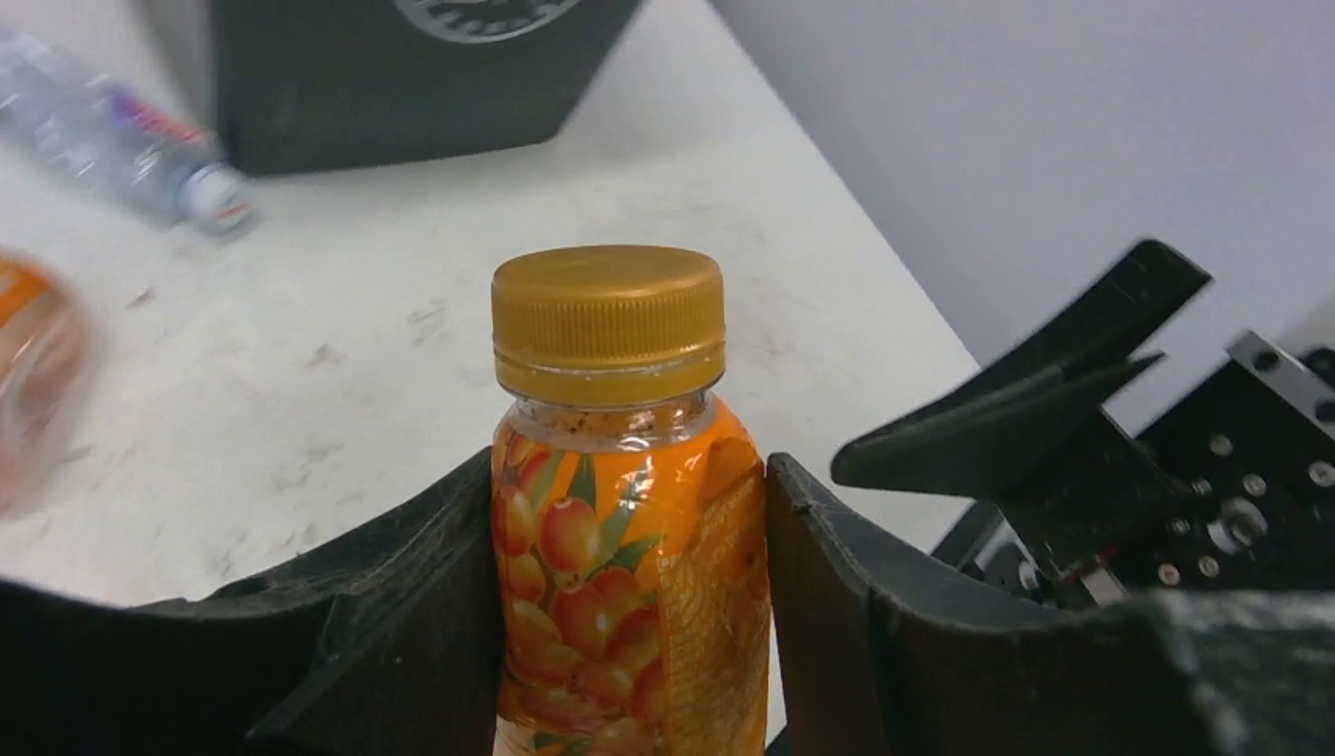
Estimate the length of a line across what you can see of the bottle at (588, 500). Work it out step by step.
Real span ≈ 4.7 cm
Opposite edges: (493, 500), (764, 500)
Span in the image = 764 − 493 = 271 px
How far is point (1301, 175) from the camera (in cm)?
54.8
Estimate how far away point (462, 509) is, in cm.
10.5
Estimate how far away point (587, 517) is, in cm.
10.3
